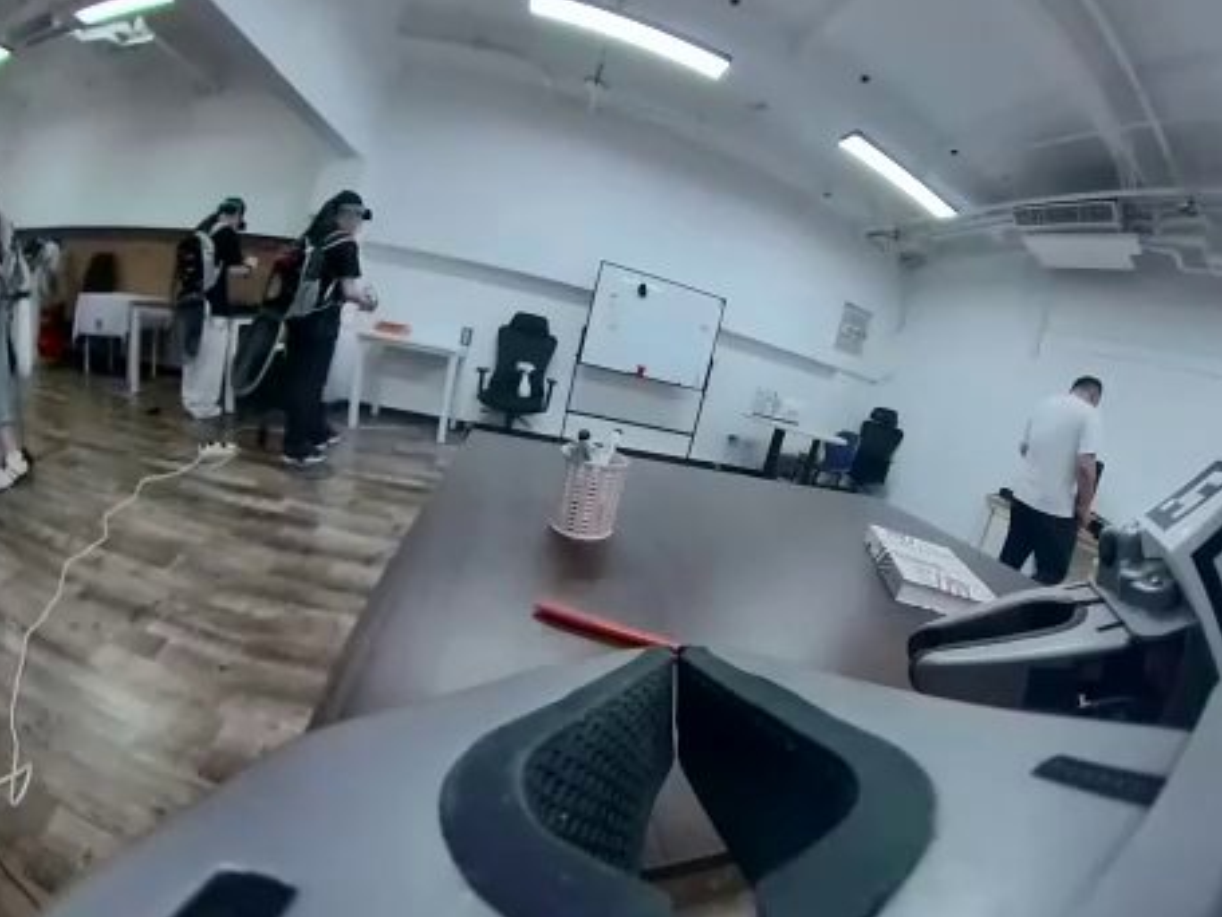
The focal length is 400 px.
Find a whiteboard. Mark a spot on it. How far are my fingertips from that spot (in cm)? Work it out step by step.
Where the fingertips would meet: pixel (700, 634), depth ≈ 11.0 cm
Whiteboard: pixel (655, 328), depth ≈ 348.2 cm
Forward = object depth - fingertip depth = 348.2 - 11.0 = 337.2 cm
Right of the fingertips ≈ -16.3 cm
Down from the fingertips ≈ -111.6 cm
Straight-line distance = √(forward² + right² + down²) = √(337.2² + (-16.3)² + (-111.6)²) = 355.6 cm
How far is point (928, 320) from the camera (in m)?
4.077
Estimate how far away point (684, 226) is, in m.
3.450
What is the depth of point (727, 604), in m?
0.420
